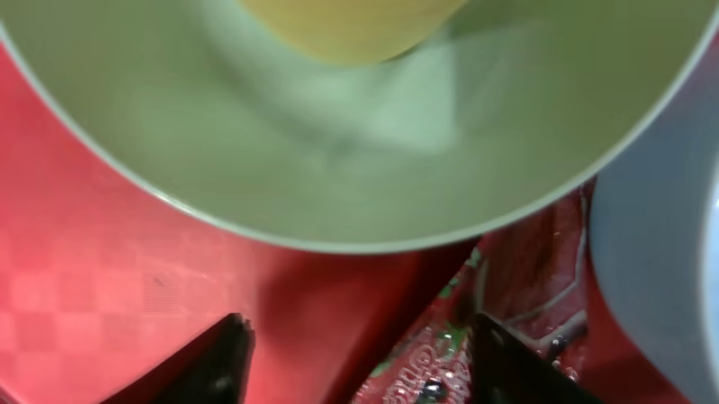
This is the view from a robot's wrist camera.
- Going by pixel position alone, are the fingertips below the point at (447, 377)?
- no
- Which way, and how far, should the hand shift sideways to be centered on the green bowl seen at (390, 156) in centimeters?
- right 0.9 centimetres
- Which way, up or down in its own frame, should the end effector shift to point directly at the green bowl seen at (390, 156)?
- up
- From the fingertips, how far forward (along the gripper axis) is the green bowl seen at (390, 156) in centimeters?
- 2.5 centimetres
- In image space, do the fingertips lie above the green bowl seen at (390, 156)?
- no
